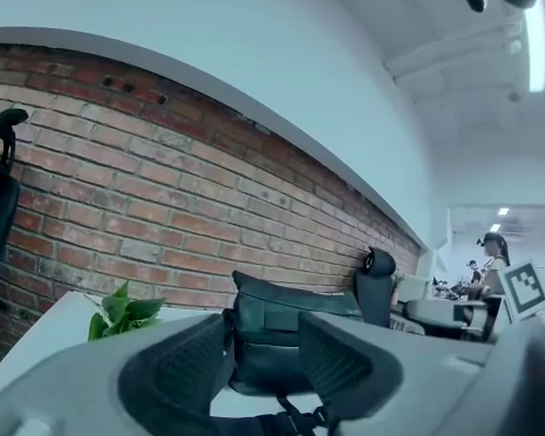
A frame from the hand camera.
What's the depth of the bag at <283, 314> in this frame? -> 11.7 in, roughly.
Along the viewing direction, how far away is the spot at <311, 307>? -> The spot at <311, 307> sits about 13.0 in away.
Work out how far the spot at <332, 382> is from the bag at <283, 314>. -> Around 9.5 in, point to point.
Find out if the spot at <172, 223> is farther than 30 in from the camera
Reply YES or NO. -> NO.
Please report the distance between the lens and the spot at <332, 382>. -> About 2.8 in.
